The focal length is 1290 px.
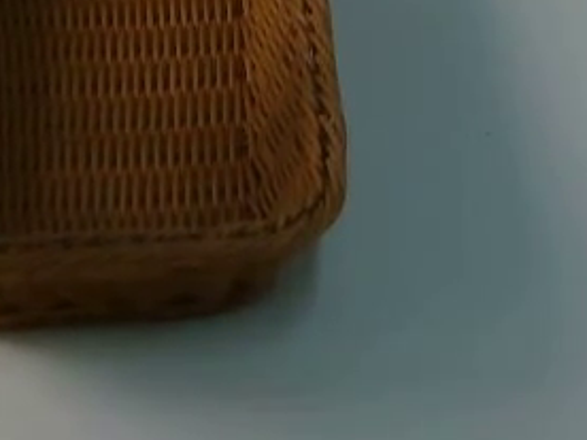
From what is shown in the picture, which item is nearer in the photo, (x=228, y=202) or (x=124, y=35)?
(x=228, y=202)

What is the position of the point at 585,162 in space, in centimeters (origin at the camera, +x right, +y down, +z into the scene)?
(12.5, -2.4, 56.9)

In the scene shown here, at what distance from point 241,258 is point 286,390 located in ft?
0.194

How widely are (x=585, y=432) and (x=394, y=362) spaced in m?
0.074

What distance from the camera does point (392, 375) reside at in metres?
0.486

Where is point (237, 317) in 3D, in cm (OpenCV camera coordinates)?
(-2.2, 3.8, 50.8)

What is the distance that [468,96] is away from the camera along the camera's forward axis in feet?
1.971

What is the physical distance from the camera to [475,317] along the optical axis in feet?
1.660

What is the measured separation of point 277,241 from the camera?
0.452 meters

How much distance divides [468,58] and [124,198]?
0.182 meters

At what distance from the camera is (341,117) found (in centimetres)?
49.0

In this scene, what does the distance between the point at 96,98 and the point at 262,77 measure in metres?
0.077

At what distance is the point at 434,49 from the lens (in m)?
0.625

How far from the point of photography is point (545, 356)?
0.492 meters

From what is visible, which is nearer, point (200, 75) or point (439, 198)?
point (439, 198)

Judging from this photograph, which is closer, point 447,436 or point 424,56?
point 447,436

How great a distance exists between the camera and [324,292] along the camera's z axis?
1.697 feet

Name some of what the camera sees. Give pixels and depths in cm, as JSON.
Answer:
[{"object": "basket wall", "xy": [115, 273], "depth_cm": 45.3}]
